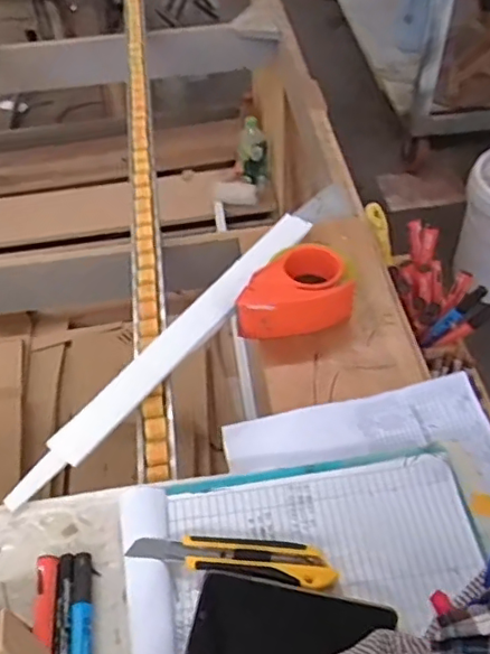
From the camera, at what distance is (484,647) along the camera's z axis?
289 millimetres

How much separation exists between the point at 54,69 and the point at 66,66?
1.38 inches

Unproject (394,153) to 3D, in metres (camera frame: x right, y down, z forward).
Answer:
(0.504, -0.583, 2.196)

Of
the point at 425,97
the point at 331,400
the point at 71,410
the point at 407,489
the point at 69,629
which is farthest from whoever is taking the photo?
the point at 425,97

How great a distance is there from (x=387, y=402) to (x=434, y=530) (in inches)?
7.15

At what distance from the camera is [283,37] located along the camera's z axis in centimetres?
132.2

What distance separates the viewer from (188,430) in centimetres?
127.3

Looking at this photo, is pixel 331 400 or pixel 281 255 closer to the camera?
pixel 331 400

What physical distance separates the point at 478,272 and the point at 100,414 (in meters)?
1.31

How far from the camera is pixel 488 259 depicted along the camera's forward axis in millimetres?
1679

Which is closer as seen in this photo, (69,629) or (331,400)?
(69,629)

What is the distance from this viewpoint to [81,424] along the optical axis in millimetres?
686

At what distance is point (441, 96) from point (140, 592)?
180.7 cm

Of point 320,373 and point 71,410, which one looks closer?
point 320,373

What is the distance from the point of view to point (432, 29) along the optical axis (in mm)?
1690

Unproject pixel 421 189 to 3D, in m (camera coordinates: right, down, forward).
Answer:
(0.568, -0.441, 2.098)

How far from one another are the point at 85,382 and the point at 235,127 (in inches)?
39.70

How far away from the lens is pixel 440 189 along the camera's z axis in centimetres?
212.5

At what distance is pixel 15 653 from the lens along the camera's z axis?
1.033 ft

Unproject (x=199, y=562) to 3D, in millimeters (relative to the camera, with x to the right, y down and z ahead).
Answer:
(-40, 207, 559)

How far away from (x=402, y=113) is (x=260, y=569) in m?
1.87

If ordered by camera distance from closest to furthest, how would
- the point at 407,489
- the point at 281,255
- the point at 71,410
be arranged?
the point at 407,489 → the point at 281,255 → the point at 71,410

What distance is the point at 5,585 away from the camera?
0.58m
